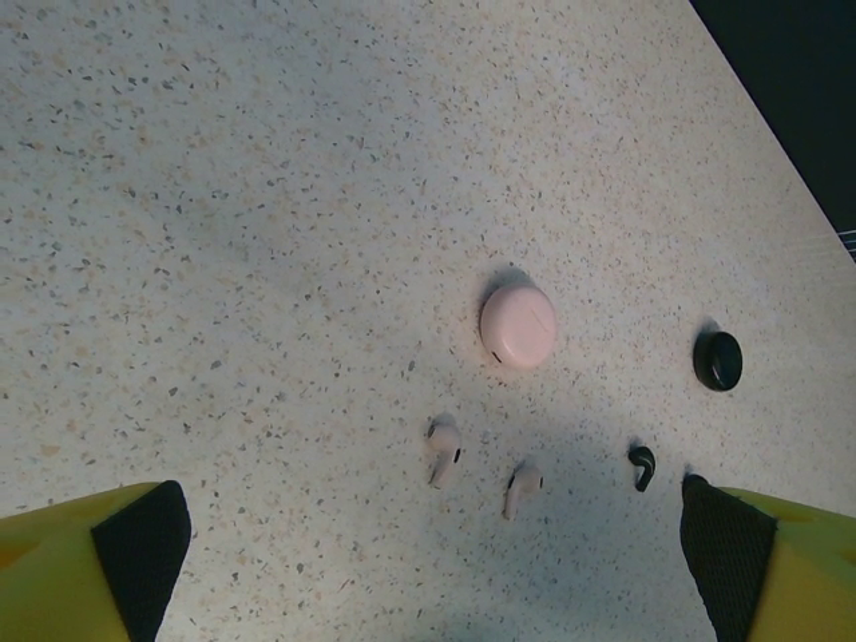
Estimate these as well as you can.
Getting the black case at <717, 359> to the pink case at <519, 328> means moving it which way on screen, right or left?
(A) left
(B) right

A

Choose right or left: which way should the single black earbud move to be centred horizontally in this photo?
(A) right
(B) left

B

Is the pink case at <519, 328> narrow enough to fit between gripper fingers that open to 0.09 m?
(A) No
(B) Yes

B

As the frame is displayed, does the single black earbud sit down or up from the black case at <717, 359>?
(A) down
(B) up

A

